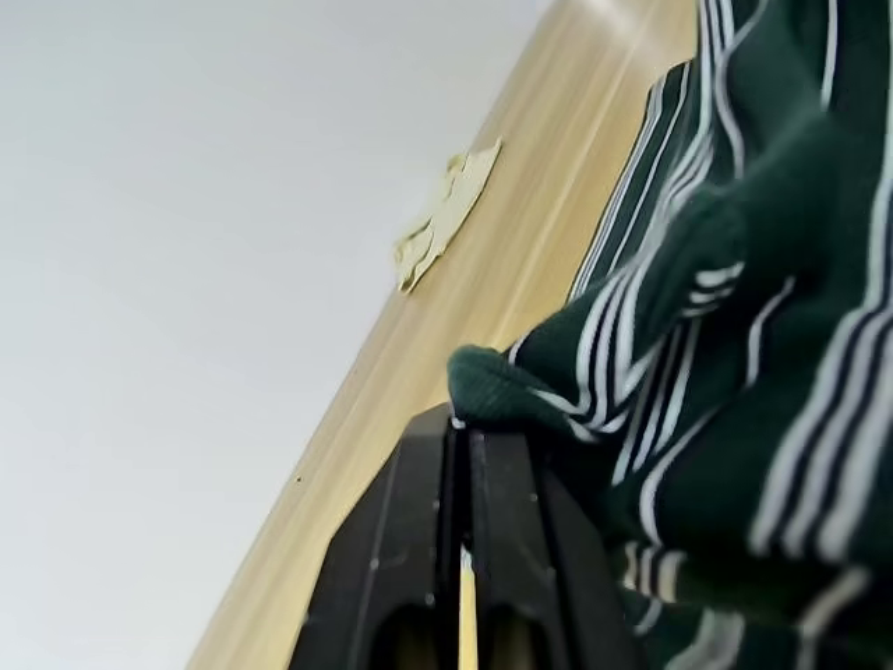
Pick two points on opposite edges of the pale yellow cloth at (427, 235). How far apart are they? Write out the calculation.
Actual size: about 20.5 cm
Endpoints: (397, 282), (482, 151)
Apparent size = sqrt((482 - 397)^2 + (282 - 151)^2) = 156 px
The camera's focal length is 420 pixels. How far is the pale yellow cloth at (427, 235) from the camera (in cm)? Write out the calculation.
Distance from the camera = focal length * actual size / apparent size = 420 * 20.5 / 156 = 55.2 cm
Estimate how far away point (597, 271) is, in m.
0.228
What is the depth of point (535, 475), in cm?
6.8
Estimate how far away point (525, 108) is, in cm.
50.6
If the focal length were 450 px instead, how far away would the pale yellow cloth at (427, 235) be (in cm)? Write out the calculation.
Distance from the camera = focal length * actual size / apparent size = 450 * 20.5 / 156 = 59.1 cm
